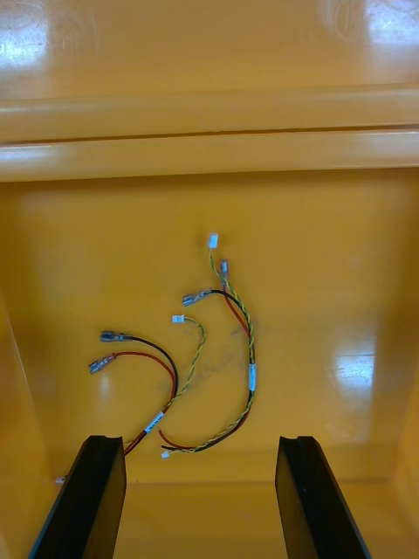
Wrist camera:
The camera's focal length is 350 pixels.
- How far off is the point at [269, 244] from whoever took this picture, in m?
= 0.222
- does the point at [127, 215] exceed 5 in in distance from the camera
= yes
